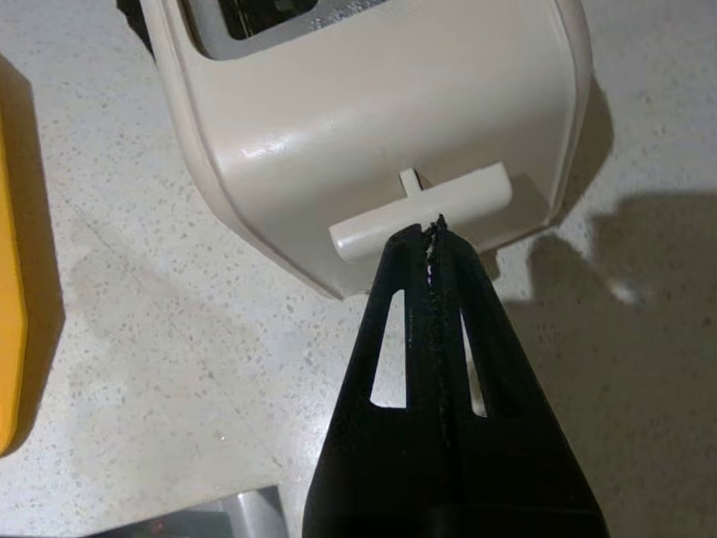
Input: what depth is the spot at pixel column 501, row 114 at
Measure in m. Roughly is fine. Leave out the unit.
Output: 0.16
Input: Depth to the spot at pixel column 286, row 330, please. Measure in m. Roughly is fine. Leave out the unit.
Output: 0.33
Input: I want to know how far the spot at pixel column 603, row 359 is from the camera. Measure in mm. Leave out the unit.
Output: 288
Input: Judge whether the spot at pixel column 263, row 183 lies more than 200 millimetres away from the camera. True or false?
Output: false
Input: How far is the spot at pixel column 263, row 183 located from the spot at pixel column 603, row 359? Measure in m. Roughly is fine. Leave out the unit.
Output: 0.21
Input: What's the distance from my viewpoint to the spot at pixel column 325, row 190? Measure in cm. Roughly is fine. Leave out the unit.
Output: 17
